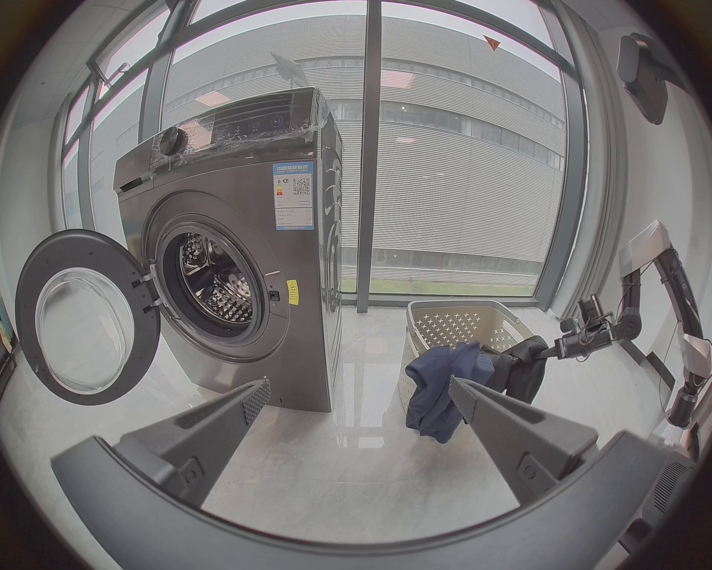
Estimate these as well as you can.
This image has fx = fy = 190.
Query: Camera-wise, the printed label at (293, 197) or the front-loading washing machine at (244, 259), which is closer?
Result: the printed label
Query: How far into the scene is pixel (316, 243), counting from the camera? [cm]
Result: 32.6 cm
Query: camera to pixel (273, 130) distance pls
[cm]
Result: 23.3 cm
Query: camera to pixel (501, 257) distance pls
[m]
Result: 1.162 m
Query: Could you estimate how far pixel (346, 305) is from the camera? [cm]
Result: 123.5 cm
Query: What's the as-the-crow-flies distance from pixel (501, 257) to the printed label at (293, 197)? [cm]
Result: 144.0 cm
